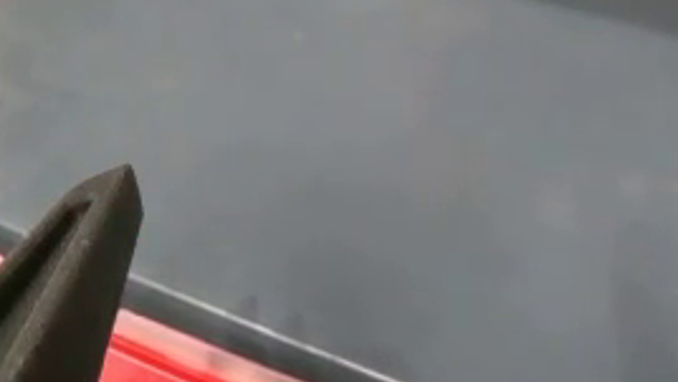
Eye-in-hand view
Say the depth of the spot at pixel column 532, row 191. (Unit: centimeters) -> 20.8 cm
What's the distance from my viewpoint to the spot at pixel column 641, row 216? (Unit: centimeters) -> 20.1 cm
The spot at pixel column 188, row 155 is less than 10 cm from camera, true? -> No
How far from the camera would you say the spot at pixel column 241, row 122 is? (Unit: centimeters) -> 23.2 cm
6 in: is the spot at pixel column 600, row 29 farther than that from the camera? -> Yes
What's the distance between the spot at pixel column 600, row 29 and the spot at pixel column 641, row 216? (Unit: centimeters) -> 7.5 cm
